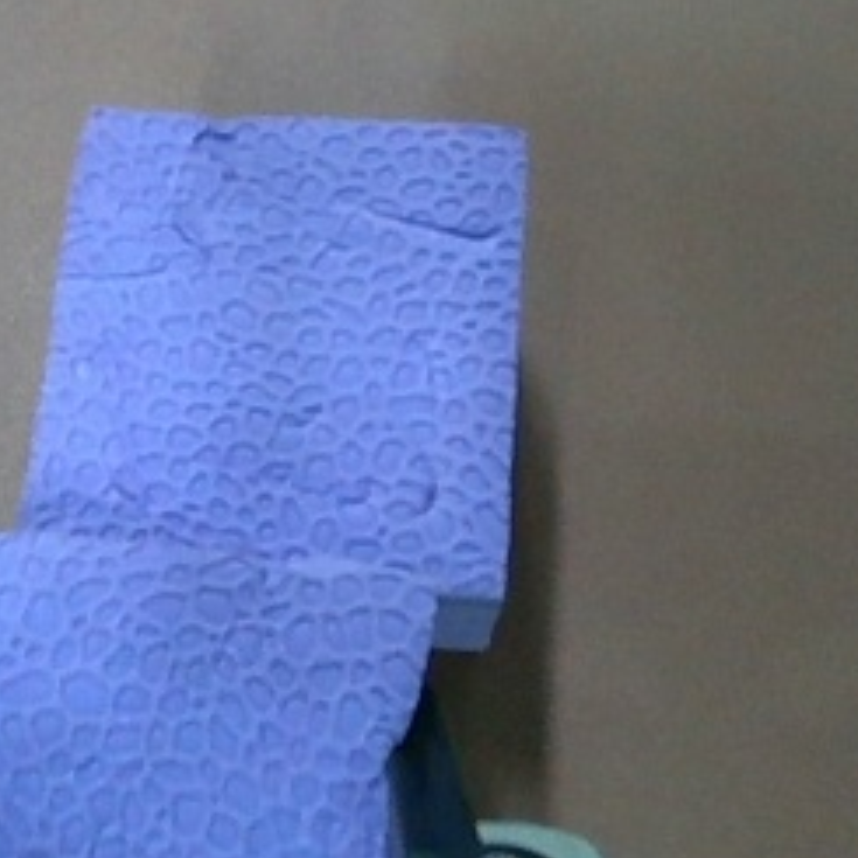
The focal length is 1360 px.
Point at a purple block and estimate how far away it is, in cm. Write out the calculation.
Location: (281, 376)
Edges: (55, 321), (512, 392)
Apparent size = sqrt((512 - 55)^2 + (392 - 321)^2) = 462 px
Physical size ≈ 5.8 cm
Depth = focal length * physical size / apparent size = 1360 * 5.8 / 462 = 17.1 cm
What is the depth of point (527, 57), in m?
0.261
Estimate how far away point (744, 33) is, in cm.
26.6
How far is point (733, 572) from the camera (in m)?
0.229
